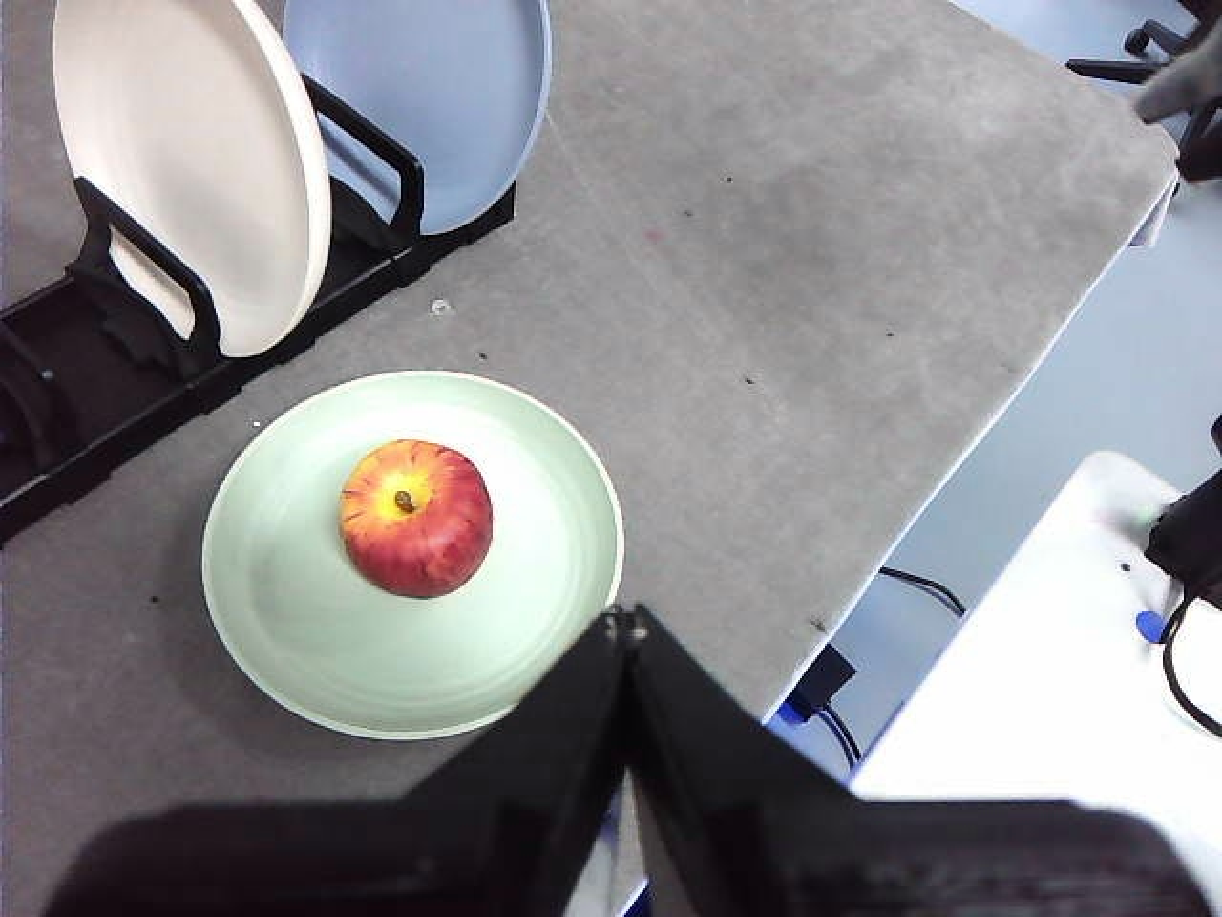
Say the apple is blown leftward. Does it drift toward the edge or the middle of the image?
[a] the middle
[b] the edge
[b] the edge

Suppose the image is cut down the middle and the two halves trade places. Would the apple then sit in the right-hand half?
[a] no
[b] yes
[b] yes

